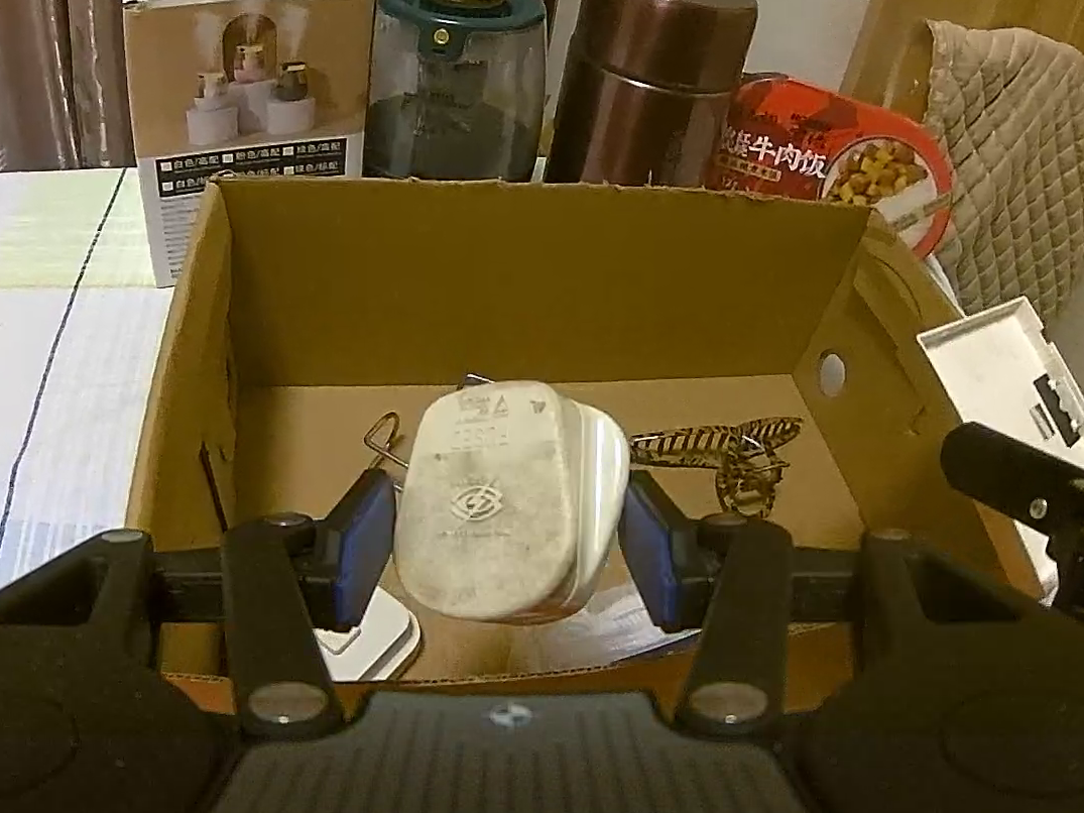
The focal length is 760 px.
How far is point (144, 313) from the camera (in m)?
0.411
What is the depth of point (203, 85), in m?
0.356
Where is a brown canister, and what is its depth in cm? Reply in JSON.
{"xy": [656, 68], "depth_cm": 42.7}
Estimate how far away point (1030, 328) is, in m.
0.229
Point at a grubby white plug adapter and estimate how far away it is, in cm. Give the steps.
Location: (510, 501)
Endpoints: (499, 622), (524, 381)
Apparent size = √((524 − 499)² + (622 − 381)²) = 242 px
Physical size ≈ 4.8 cm
Depth = focal length × physical size / apparent size = 760 × 4.8 / 242 = 15.1 cm
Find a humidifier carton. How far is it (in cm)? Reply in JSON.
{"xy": [248, 88], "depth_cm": 36.8}
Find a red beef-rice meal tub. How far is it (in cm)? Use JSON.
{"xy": [843, 158], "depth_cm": 50.9}
